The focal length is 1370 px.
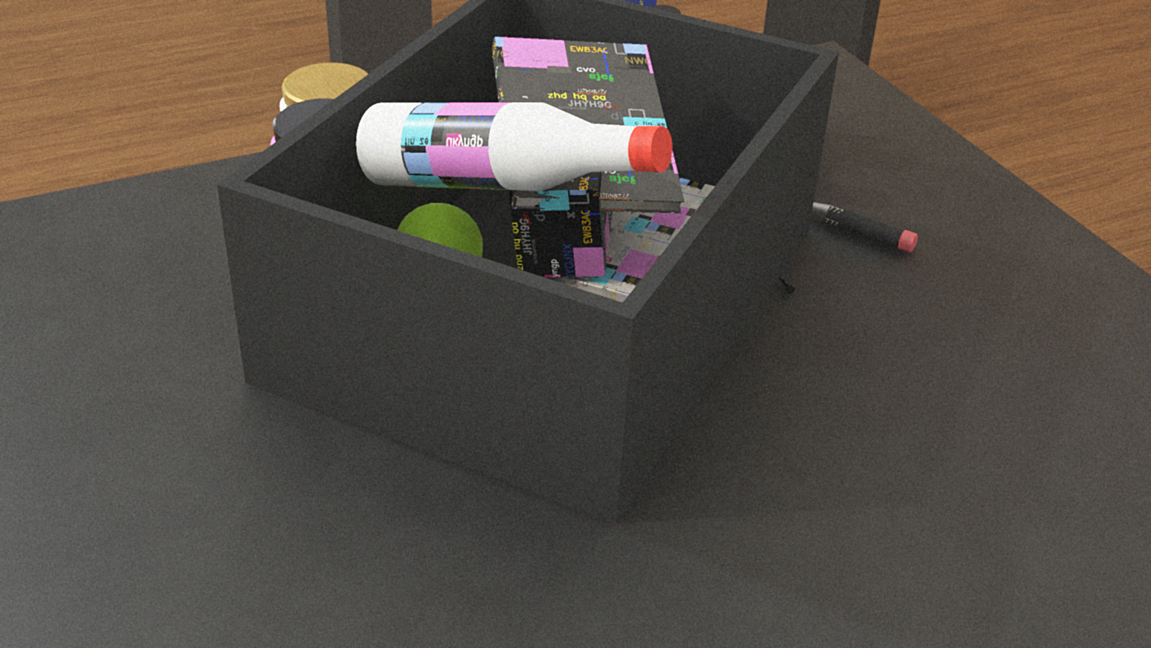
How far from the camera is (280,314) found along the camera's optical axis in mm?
944

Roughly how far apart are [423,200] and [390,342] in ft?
0.876

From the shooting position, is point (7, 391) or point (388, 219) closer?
point (7, 391)

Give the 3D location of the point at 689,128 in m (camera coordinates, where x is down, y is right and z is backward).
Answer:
(-0.168, 0.098, -1.178)

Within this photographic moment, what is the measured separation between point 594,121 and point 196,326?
0.343 meters

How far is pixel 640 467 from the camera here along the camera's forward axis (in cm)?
91.7

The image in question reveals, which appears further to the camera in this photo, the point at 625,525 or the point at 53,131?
the point at 53,131

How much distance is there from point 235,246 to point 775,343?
1.363 feet

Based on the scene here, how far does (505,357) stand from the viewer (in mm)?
867

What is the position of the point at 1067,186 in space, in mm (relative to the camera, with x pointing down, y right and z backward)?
(-270, 966, -2691)

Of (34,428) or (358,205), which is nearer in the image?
(34,428)

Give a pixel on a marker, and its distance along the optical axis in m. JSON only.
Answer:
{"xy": [866, 226], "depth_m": 1.179}

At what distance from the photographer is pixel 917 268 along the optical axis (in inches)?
45.43

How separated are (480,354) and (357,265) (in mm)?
99

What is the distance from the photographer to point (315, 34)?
309.4cm

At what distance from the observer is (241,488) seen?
36.14 inches

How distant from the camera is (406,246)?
0.853m

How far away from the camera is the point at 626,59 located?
1.080 meters
